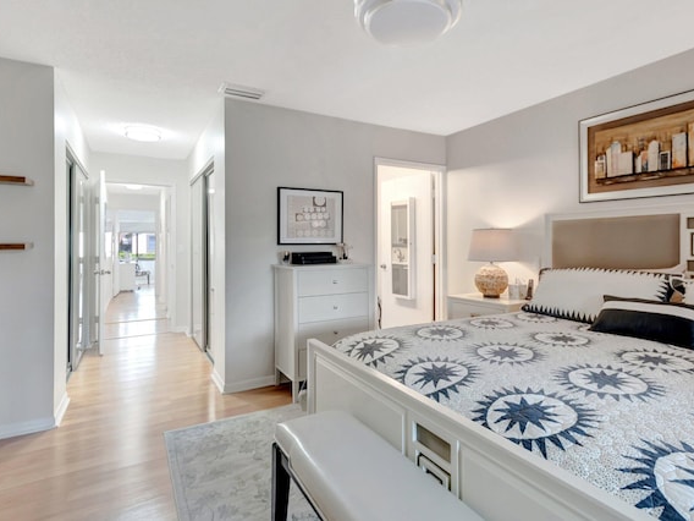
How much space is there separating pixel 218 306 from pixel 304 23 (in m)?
2.30

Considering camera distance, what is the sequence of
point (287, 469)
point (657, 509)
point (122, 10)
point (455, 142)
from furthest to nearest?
1. point (455, 142)
2. point (122, 10)
3. point (287, 469)
4. point (657, 509)

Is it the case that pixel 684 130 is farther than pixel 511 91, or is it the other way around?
pixel 511 91

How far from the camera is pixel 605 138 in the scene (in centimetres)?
284

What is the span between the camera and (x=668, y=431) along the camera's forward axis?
0.97 meters

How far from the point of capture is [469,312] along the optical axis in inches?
132

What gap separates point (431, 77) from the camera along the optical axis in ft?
9.20

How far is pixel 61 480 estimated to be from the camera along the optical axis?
211 cm

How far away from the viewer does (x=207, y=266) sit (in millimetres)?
4330

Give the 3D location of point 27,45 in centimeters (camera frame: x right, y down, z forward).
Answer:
(-187, -126, 242)

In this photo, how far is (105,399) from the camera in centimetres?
317

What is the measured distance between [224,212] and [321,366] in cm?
174

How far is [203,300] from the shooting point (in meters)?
4.45

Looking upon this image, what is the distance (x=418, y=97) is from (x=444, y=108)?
1.22ft

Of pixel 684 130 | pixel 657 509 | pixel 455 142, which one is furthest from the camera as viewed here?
pixel 455 142

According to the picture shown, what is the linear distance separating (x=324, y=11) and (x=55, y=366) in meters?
2.80

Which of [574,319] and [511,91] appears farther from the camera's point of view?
[511,91]

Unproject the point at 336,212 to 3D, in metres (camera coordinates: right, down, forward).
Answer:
(-0.09, -0.45, 3.72)

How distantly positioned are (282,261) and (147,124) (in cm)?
193

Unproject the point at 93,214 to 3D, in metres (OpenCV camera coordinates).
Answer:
(-2.90, -0.53, 4.69)

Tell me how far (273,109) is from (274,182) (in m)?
0.62

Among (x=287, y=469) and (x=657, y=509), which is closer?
(x=657, y=509)

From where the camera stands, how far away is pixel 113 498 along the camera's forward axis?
195 cm
